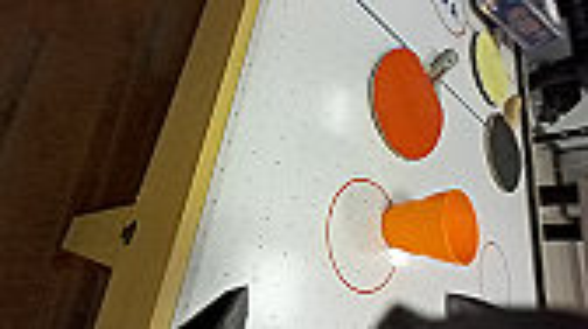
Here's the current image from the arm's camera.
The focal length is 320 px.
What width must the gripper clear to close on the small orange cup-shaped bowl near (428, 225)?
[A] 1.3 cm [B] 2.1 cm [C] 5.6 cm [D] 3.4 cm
[C] 5.6 cm
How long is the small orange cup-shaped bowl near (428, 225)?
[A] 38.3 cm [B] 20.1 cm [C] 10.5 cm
[C] 10.5 cm
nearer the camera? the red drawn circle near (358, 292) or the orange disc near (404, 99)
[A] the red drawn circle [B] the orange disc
[A] the red drawn circle
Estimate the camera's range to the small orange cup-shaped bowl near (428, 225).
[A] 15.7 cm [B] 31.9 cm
[B] 31.9 cm
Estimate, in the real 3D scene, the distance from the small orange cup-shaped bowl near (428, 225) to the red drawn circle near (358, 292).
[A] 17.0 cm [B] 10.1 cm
[B] 10.1 cm
